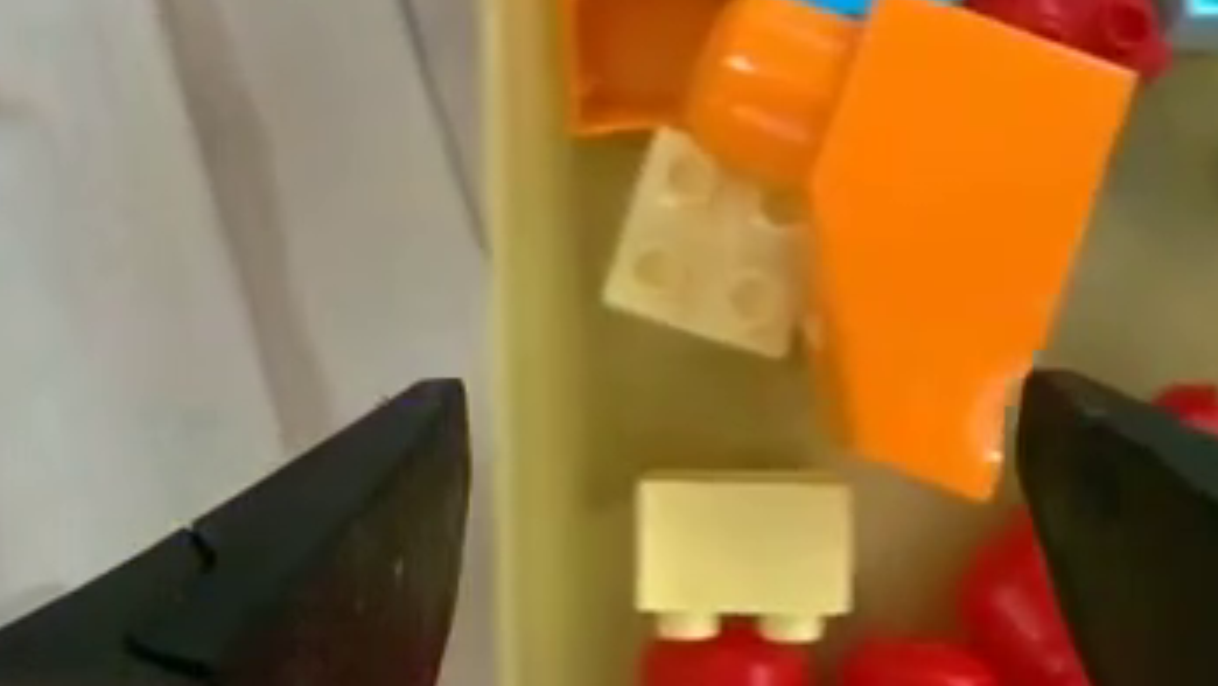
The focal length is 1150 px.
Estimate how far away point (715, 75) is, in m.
0.162
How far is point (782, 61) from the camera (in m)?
0.160
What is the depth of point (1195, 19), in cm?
19.2
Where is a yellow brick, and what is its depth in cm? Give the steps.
Position in the image: (743, 530)
Edges: (638, 556), (852, 556)
Apparent size = 852 − 638 = 214 px
Real size ≈ 3.2 cm
Depth = focal length × real size / apparent size = 1150 × 3.2 / 214 = 17.2 cm
